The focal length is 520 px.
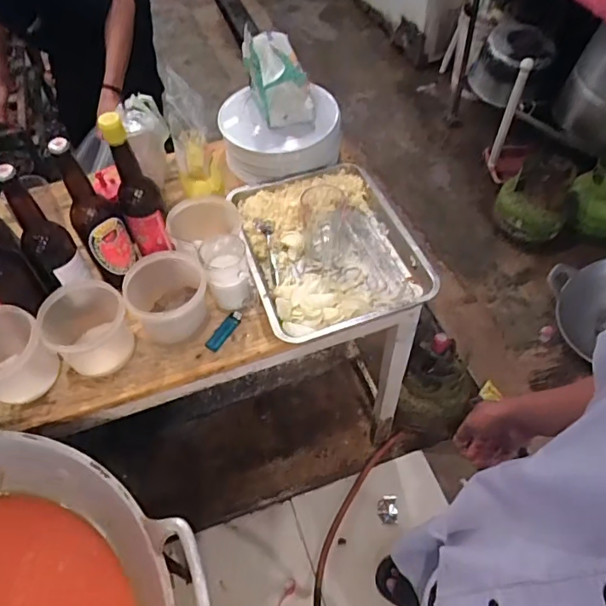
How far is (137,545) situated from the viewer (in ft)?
2.06

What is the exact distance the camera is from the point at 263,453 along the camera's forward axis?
4.827ft

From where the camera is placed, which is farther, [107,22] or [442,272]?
[442,272]

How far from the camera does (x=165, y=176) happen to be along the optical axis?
3.445ft

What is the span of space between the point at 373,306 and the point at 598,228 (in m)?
1.27

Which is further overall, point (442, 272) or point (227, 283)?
point (442, 272)

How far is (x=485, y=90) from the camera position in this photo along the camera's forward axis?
1.89 meters

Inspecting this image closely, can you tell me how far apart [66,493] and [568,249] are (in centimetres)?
164.6

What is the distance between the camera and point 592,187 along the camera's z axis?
1.72 m

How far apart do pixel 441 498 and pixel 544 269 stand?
0.90 metres

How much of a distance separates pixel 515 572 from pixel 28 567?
605 mm

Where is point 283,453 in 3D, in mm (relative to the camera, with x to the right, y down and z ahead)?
(-56, 430, 1474)

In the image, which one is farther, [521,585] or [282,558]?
[282,558]

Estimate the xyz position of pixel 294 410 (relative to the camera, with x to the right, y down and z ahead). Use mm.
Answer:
(-26, 320, 1533)

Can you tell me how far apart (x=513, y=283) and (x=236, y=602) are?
1.32 meters

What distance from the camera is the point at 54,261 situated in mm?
795

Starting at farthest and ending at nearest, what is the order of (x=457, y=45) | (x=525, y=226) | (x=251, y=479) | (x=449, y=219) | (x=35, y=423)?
(x=457, y=45)
(x=449, y=219)
(x=525, y=226)
(x=251, y=479)
(x=35, y=423)

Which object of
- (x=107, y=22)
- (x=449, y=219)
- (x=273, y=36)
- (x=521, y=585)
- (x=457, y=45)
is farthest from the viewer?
(x=457, y=45)

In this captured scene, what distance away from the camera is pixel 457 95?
2115mm

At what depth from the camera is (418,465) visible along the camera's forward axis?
4.566ft

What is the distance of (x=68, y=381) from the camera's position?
2.617 ft

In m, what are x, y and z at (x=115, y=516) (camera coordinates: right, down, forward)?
(-0.237, 0.270, 0.648)

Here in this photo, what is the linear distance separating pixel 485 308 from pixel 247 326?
1.17 m
